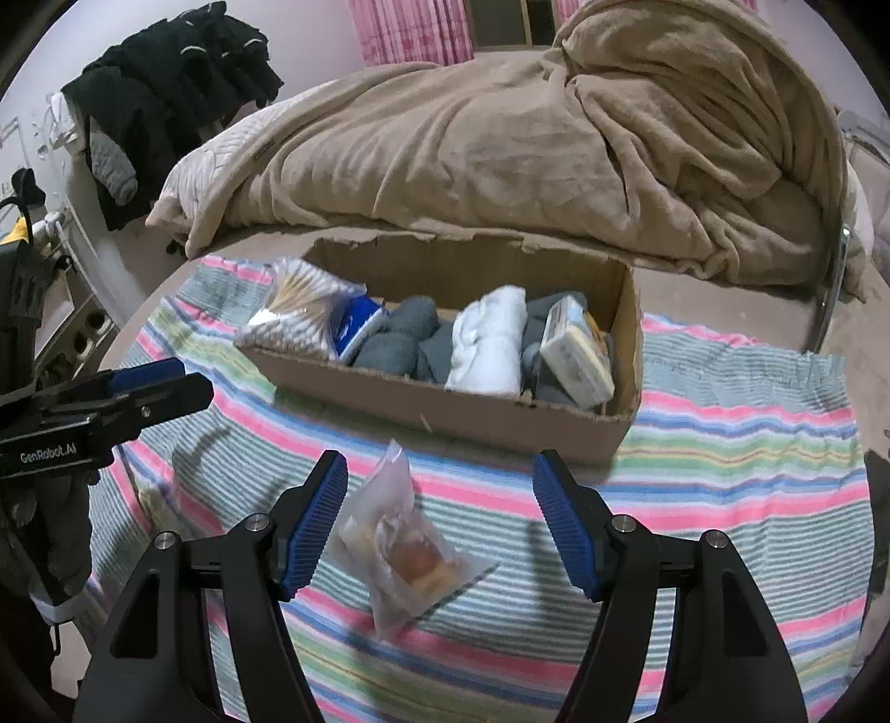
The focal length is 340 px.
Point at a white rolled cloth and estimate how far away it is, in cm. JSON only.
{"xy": [490, 340], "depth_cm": 18.2}
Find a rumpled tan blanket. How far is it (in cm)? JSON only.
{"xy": [501, 139], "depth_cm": 33.6}
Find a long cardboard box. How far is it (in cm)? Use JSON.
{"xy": [445, 404], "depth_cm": 17.0}
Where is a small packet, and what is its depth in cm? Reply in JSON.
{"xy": [579, 351], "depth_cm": 16.3}
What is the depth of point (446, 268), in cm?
25.6
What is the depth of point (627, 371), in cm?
16.1
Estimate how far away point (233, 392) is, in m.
0.274
